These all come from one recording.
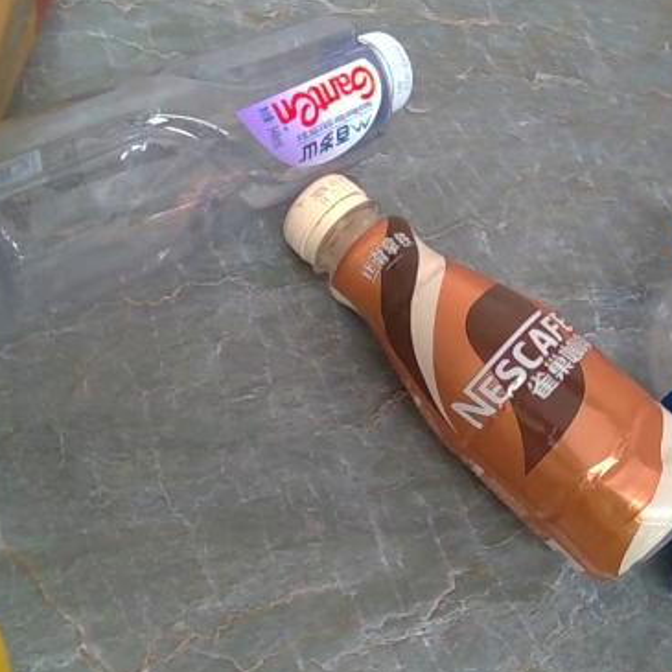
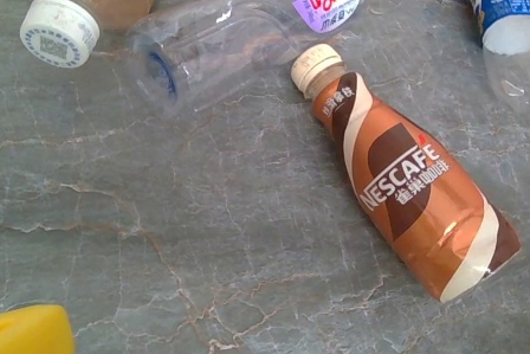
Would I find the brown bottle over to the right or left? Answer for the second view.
right
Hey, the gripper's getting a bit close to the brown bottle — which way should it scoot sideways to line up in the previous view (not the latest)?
right
